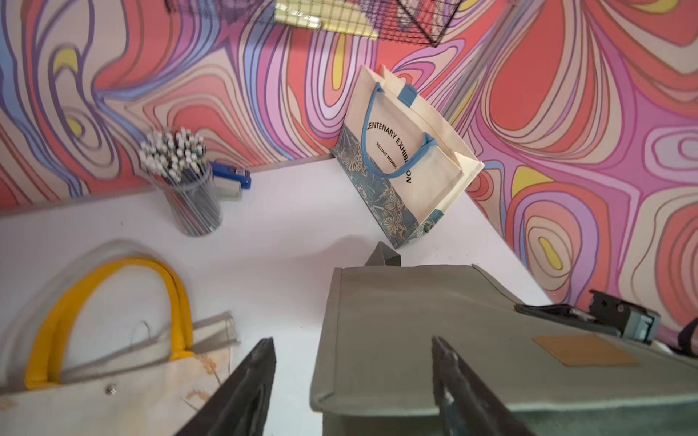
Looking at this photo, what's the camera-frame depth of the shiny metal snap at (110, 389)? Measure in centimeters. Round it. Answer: 32
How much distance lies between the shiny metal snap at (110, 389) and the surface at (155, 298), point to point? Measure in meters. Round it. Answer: 0.12
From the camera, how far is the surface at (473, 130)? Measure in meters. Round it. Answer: 0.82
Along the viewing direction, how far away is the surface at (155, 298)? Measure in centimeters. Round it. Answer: 41
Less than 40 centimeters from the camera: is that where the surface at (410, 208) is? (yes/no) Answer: No
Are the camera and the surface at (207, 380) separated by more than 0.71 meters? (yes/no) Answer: No
